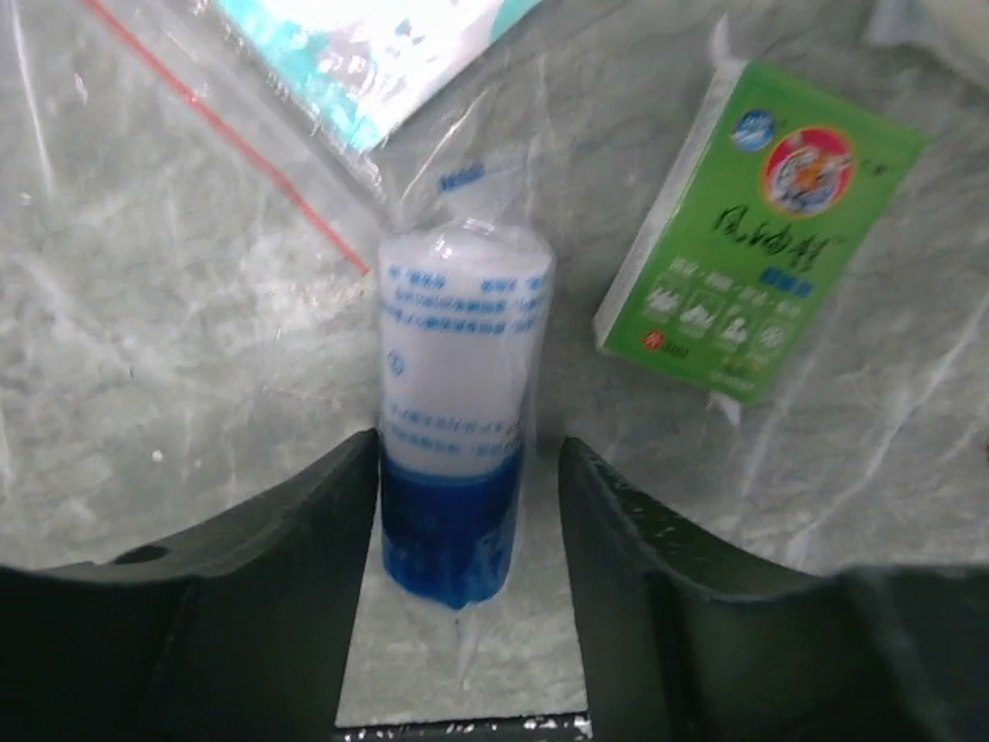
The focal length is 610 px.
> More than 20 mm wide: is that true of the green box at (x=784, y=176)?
yes
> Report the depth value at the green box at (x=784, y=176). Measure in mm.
104 mm
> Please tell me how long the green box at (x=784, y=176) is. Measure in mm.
55 mm
